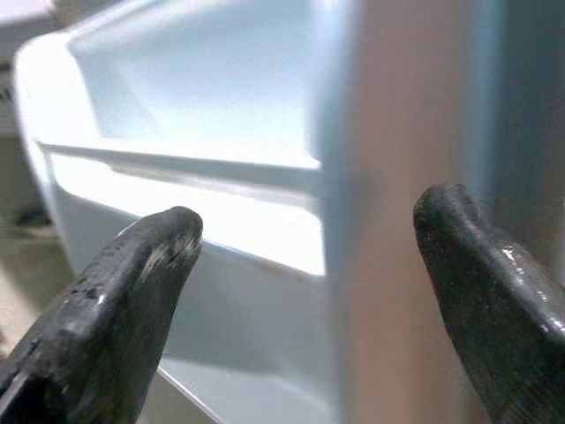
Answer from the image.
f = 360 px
Find the depth of the spot at pixel (479, 291).

about 6.9cm

Could you tell me how far apart the spot at pixel (487, 341) and the spot at pixel (159, 230) really are?

about 7.1cm

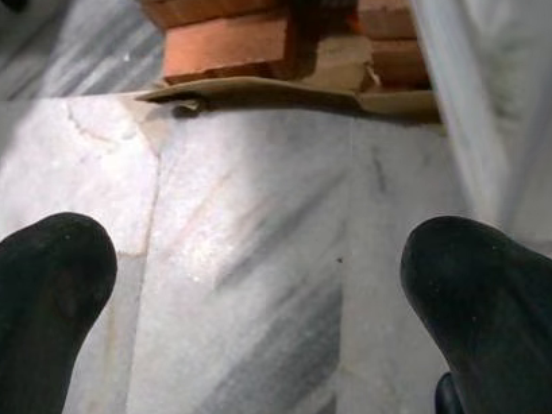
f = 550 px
Find the depth of the spot at pixel (385, 190).

about 77.6cm

Could you tell me how far apart the spot at pixel (173, 289) and the spot at pixel (216, 64) really are?

about 34.9cm

